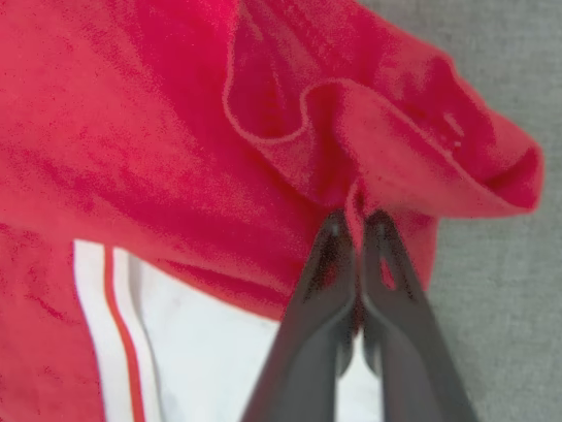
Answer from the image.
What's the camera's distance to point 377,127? 10.3 cm
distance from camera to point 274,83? 12.2 cm
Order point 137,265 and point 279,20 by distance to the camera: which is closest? point 279,20
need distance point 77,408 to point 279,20 13.8 cm
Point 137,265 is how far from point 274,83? 7.0 cm
